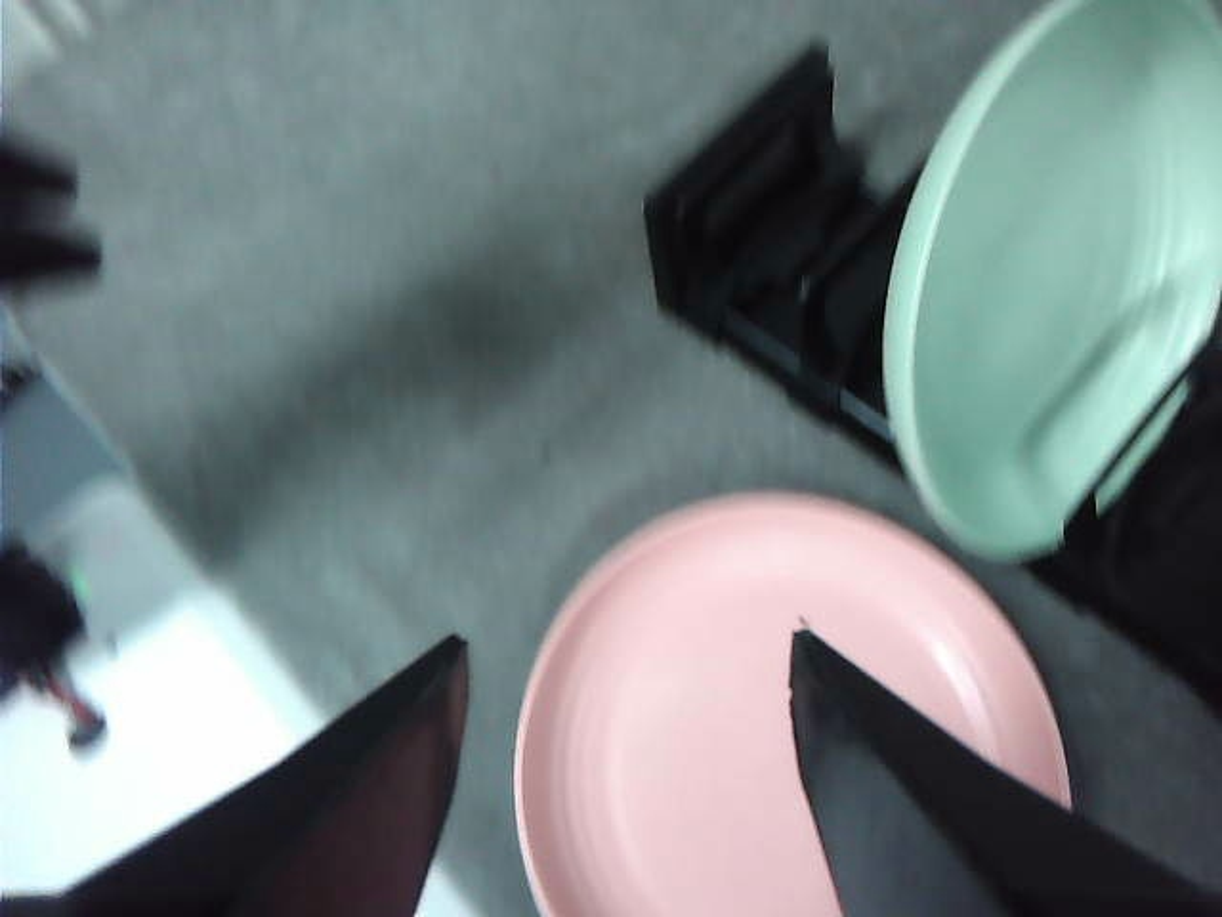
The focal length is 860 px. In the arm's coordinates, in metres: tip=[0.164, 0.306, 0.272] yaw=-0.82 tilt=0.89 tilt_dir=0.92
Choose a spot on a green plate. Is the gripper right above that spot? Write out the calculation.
Green plate: pixel (1058, 266)
Where the gripper would land: (749, 834)
Offset right in the image ≈ 0.134 m
Offset up in the image ≈ 0.194 m
Image right, in the arm's axes = (cos(yaw), sin(yaw)) = (cos(-0.82), sin(-0.82)) = (0.682, -0.731)
Image up, in the arm's axes = (-sin(yaw), cos(yaw)) = (0.731, 0.682)
Move = offset right · image right + offset up · image up = 0.134 · (0.682, -0.731) + 0.194 · (0.731, 0.682) = (0.233, 0.034) m
New position = tip + move = (0.164, 0.306) + (0.233, 0.034) = (0.397, 0.340) m
Distance to move = √(0.233² + 0.034²) = 0.235 m
Lined up (within 0.02 m)? 0.235 ≥ 0.02, so no
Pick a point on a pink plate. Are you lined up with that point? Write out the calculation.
Pink plate: pixel (655, 768)
Where the gripper would land: (749, 834)
Offset right in the image ≈ -0.036 m
Offset up in the image ≈ 0.024 m
Image right, in the arm's axes = (cos(yaw), sin(yaw)) = (cos(-0.82), sin(-0.82)) = (0.682, -0.731)
Image up, in the arm's axes = (-sin(yaw), cos(yaw)) = (0.731, 0.682)
Move = offset right · image right + offset up · image up = -0.036 · (0.682, -0.731) + 0.024 · (0.731, 0.682) = (-0.007, 0.043) m
New position = tip + move = (0.164, 0.306) + (-0.007, 0.043) = (0.157, 0.349) m
Distance to move = √((-0.007)² + 0.043²) = 0.044 m
Lined up (within 0.02 m)? 0.044 ≥ 0.02, so no
